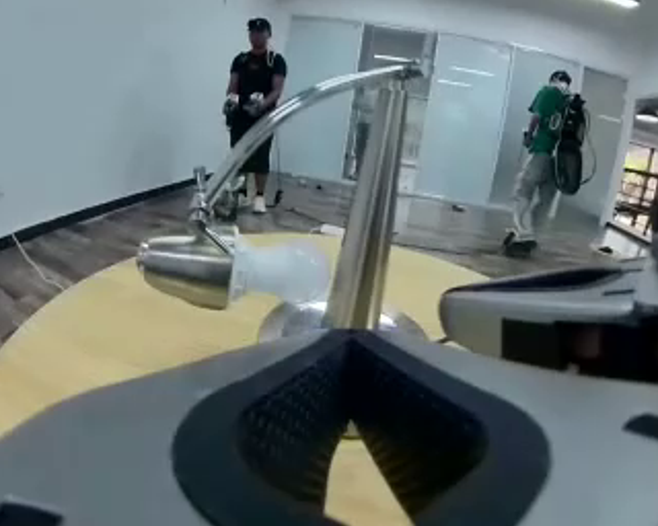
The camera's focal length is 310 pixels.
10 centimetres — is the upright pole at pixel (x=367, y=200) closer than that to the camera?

No.

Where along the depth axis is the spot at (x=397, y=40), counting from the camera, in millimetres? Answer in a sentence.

The camera sees the spot at (x=397, y=40) at a depth of 3493 millimetres.

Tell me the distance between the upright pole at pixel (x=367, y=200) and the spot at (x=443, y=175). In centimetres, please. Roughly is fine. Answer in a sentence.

The 3D distance between the upright pole at pixel (x=367, y=200) and the spot at (x=443, y=175) comes to 438 centimetres.

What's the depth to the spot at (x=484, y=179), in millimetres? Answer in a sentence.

The camera sees the spot at (x=484, y=179) at a depth of 4003 millimetres.

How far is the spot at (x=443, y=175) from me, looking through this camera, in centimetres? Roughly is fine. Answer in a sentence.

Measured from the camera, the spot at (x=443, y=175) is 412 centimetres away.

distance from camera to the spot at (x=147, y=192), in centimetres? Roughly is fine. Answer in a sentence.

The z-distance from the camera to the spot at (x=147, y=192) is 256 centimetres.

